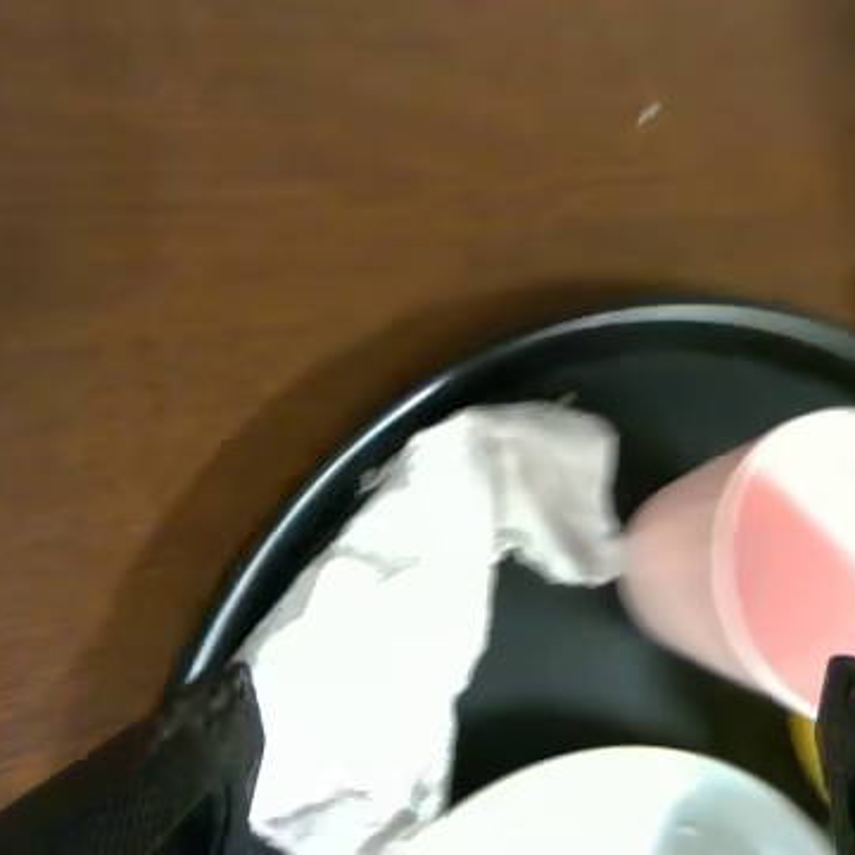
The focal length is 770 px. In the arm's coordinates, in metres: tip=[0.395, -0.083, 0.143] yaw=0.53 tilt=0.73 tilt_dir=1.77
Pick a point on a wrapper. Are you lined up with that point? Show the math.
Wrapper: at (407, 623)
Going straight down, the gripper lands at: (413, 648)
Error right in the image ≈ -0.003 m
Error up in the image ≈ 0.006 m
Image right, in the arm's axes = (cos(yaw), sin(yaw)) = (cos(0.53), sin(0.53)) = (0.863, 0.506)
Image up, in the arm's axes = (-sin(yaw), cos(yaw)) = (-0.506, 0.863)
Move = error right · image right + error up · image up = -0.003 · (0.863, 0.506) + 0.006 · (-0.506, 0.863) = (-0.006, 0.004) m
Goal = tip + move = (0.395, -0.083) + (-0.006, 0.004) = (0.389, -0.079) m
Distance to move = √((-0.006)² + 0.004²) = 0.007 m
Lined up (within 0.02 m)? 0.007 < 0.02, so yes
